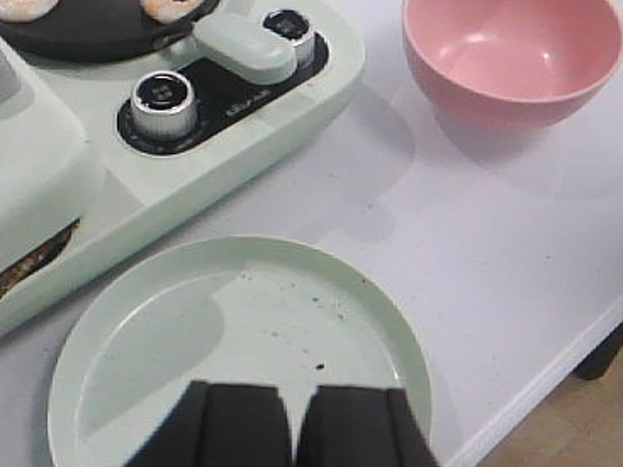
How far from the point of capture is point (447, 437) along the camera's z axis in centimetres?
41.8

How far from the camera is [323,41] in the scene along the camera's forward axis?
0.492 meters

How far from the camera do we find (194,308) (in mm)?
444

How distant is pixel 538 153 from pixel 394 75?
0.359 ft

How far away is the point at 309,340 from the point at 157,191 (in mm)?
111

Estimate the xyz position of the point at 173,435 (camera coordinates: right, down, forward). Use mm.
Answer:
(-16, 24, 97)

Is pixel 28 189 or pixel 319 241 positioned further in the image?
pixel 319 241

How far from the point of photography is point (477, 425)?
0.423 metres

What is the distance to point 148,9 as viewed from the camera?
0.494m

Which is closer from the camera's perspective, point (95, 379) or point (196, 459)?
point (196, 459)

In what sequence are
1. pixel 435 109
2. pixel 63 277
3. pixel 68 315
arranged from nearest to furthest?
1. pixel 63 277
2. pixel 68 315
3. pixel 435 109

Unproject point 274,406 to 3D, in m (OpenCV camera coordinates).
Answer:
(-0.005, 0.023, 0.109)

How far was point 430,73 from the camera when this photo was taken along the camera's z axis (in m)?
0.489

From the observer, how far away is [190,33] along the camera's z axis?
1.599ft

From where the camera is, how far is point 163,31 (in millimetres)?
469

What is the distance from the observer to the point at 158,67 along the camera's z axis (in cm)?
47.3

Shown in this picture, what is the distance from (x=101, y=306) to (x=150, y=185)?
67 millimetres

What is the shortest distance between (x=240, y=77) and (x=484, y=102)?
0.461 feet

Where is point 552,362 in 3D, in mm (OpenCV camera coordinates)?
(129, 69, 446)

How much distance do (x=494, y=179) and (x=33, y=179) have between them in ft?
0.931

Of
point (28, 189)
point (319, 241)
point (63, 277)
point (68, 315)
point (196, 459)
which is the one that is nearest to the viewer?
point (196, 459)

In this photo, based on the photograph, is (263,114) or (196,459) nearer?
(196,459)

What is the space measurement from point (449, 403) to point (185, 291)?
0.151m
